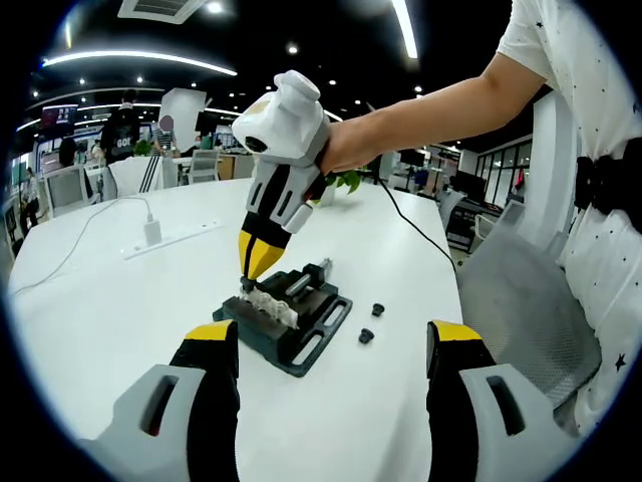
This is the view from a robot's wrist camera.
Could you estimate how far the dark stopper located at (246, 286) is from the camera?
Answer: The camera is 21.3 centimeters from the dark stopper located at (246, 286).
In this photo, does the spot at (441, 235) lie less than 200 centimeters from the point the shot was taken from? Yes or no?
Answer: yes
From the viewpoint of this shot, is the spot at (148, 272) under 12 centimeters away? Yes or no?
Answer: no
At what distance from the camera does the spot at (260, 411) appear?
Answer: Around 13.4 centimeters.
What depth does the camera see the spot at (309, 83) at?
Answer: Maybe 14.0 centimeters.
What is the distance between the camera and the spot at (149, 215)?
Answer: It's roughly 32.3 centimeters from the lens.
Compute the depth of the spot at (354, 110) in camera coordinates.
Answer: About 527.1 centimeters from the camera.
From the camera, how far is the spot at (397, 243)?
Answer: Maybe 60.8 centimeters.
